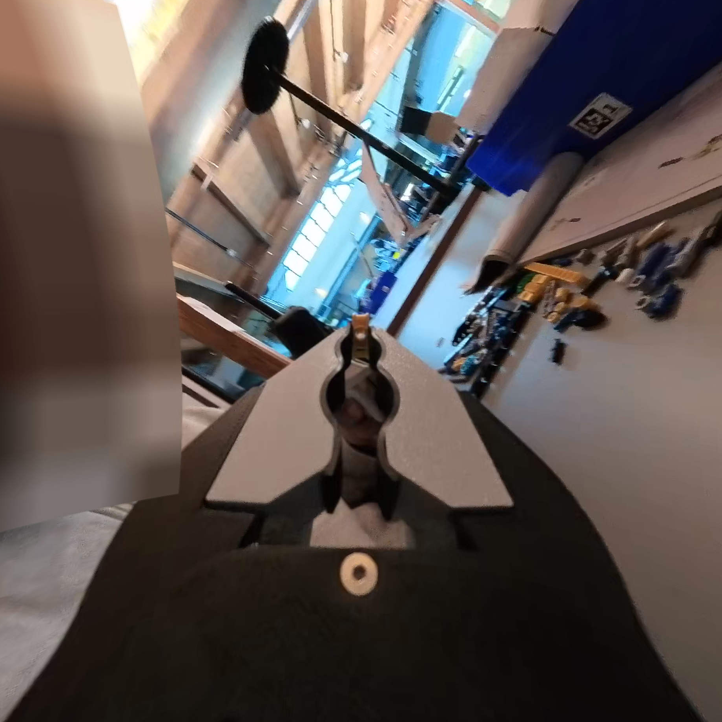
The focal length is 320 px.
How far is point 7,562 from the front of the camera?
0.20 m

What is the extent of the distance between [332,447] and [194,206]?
15.326ft

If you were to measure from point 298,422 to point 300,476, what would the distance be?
1.7 centimetres

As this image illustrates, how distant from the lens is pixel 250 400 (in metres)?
0.09

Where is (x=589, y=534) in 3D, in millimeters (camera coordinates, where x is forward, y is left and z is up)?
(60, -43, -33)

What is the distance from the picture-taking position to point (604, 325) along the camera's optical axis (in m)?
0.18

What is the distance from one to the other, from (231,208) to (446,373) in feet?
18.10

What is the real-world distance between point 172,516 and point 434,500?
0.170 feet

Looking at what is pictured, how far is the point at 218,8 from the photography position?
221.7 centimetres

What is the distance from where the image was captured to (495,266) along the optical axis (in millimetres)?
408

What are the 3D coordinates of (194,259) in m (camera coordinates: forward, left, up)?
(4.645, 2.459, 1.503)

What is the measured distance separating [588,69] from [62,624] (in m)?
0.52

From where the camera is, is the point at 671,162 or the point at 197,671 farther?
the point at 671,162

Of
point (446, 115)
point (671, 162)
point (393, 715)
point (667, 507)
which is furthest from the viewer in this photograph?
point (446, 115)

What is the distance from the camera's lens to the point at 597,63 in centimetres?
23.4

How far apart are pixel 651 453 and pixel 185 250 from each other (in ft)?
16.87

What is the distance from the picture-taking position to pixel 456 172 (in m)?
2.82

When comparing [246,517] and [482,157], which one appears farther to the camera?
[482,157]

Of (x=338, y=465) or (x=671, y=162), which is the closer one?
(x=338, y=465)

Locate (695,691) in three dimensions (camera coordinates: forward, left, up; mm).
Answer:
(80, -83, -82)

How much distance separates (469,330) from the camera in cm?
36.1

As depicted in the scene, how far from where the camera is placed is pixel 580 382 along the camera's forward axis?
0.17 meters

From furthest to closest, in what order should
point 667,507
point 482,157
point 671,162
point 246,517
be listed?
point 482,157 → point 671,162 → point 667,507 → point 246,517
